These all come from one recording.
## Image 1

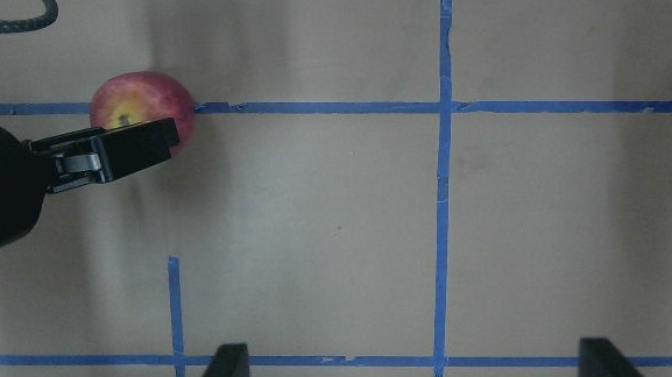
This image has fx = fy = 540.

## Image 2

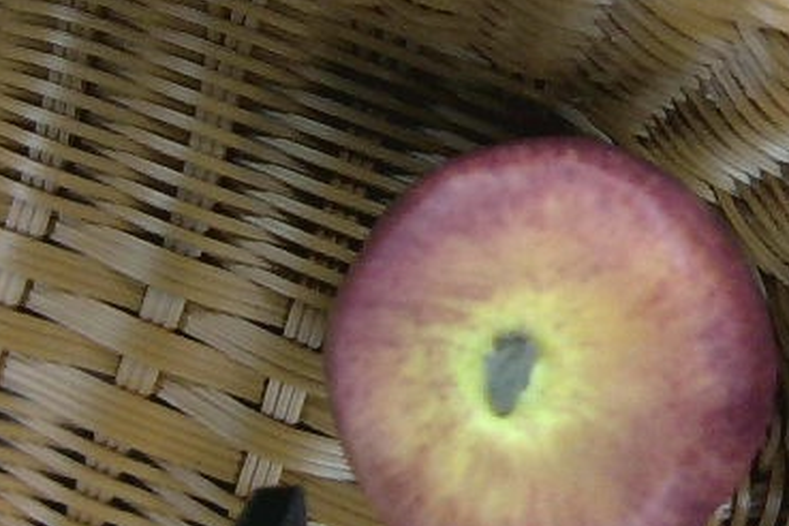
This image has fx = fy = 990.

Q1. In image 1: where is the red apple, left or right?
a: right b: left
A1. b

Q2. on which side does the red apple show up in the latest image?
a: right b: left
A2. a

